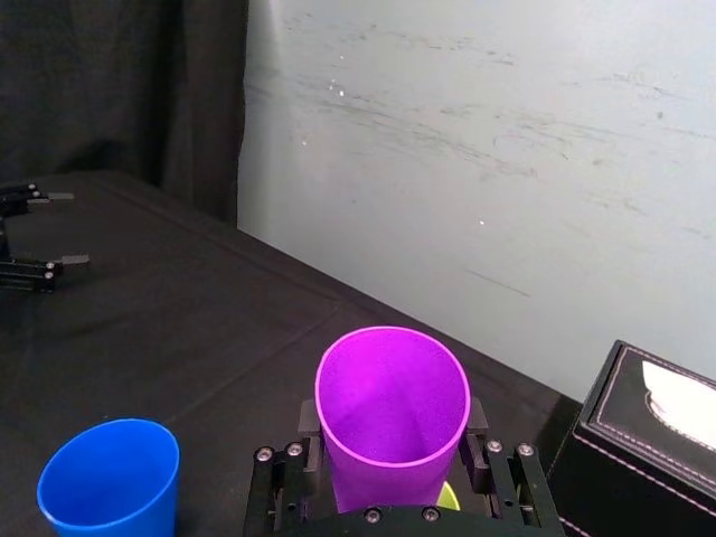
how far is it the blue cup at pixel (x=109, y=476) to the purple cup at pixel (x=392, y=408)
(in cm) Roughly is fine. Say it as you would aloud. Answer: eighteen centimetres
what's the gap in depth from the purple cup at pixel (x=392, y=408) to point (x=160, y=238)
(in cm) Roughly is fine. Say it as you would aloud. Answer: forty-one centimetres
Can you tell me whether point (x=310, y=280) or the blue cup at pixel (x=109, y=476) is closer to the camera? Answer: the blue cup at pixel (x=109, y=476)
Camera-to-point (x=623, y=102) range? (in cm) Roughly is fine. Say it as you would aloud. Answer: fifty-four centimetres
